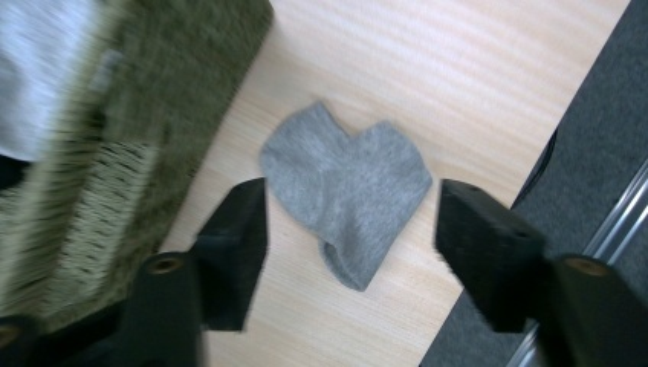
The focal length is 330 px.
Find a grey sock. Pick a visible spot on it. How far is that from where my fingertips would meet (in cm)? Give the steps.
Where the fingertips would meet: at (349, 202), depth ≈ 11.2 cm
Grey sock: at (347, 187), depth ≈ 20.8 cm
Forward = object depth - fingertip depth = 20.8 - 11.2 = 9.6 cm
Right of the fingertips ≈ 0.6 cm
Down from the fingertips ≈ -0.4 cm
Straight-line distance = √(forward² + right² + down²) = √(9.6² + 0.6² + (-0.4)²) = 9.6 cm
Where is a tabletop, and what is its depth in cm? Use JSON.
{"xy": [460, 92], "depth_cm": 20.5}
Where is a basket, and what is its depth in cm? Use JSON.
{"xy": [184, 84], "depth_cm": 13.8}
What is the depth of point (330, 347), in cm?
23.0
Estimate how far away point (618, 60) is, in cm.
82.8
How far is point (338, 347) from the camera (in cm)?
23.0
